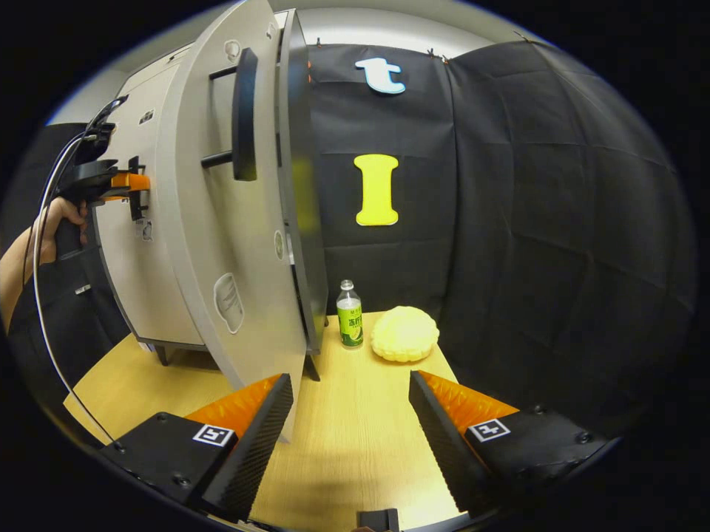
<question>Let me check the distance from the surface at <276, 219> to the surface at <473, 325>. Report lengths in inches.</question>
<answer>Around 35.9 inches.</answer>
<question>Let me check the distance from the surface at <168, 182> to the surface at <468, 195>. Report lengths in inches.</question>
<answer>Around 36.8 inches.</answer>
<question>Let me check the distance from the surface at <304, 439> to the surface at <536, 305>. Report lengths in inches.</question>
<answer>Around 31.9 inches.</answer>
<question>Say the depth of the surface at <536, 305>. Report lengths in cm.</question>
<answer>Somewhere near 62.9 centimetres.</answer>
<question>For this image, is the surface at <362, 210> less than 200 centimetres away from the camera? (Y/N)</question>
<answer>Y</answer>
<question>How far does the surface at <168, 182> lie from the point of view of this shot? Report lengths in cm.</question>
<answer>The surface at <168, 182> sits about 9.9 centimetres away.</answer>
